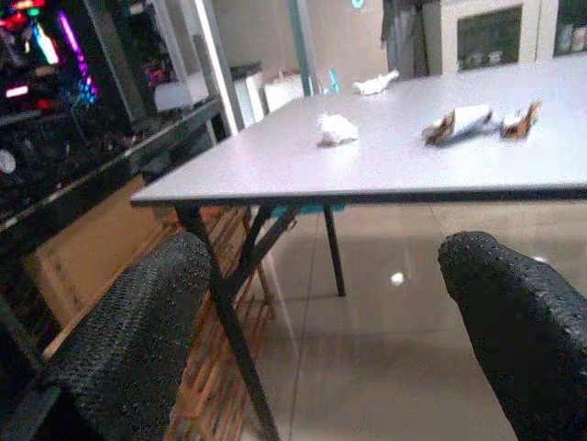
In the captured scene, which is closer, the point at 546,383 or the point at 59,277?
the point at 546,383

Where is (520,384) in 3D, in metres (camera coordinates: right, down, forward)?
(0.042, 0.032, 0.070)

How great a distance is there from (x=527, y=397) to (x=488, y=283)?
0.023 m

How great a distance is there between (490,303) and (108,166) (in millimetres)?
1037

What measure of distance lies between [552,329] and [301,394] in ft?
3.444

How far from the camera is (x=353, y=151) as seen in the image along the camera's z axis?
22.10 inches

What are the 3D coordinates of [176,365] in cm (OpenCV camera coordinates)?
(-2.5, 3.1, 7.7)

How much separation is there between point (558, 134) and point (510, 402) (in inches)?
18.82

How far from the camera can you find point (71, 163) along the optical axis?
1.001 metres

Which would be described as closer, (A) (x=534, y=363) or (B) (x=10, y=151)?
(A) (x=534, y=363)

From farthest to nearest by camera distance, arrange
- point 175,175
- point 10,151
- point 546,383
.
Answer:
1. point 10,151
2. point 175,175
3. point 546,383

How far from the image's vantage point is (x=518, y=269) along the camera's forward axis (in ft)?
0.244

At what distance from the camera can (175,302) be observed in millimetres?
80

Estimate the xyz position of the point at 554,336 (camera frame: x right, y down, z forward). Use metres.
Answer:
(0.042, 0.020, 0.061)

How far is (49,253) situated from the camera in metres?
0.755

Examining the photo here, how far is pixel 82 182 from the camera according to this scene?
873mm

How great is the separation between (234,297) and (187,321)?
0.640 meters

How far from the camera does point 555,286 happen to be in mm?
68

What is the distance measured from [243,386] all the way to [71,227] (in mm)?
575

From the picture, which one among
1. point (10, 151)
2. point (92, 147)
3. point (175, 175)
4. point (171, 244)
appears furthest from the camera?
point (92, 147)

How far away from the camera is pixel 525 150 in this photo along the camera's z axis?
0.428m

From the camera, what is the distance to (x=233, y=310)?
0.704 m
